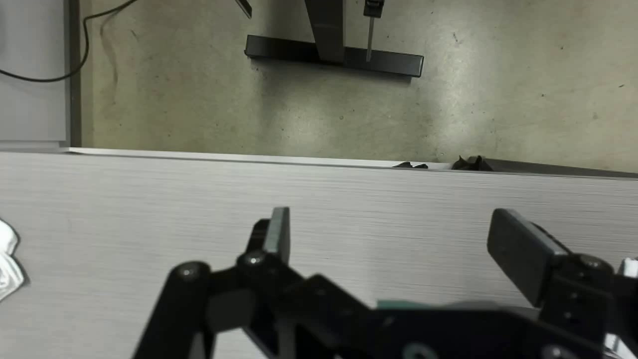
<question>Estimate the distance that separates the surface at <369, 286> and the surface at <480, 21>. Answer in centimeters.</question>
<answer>127.0 cm.</answer>
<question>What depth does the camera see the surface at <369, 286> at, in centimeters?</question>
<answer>45.0 cm.</answer>
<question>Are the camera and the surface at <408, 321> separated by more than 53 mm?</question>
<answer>Yes.</answer>
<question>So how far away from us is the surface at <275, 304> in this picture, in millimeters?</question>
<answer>97 mm.</answer>
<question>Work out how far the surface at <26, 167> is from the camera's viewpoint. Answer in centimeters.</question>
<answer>47.5 cm.</answer>
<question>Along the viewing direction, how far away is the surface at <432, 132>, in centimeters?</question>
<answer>140.5 cm.</answer>
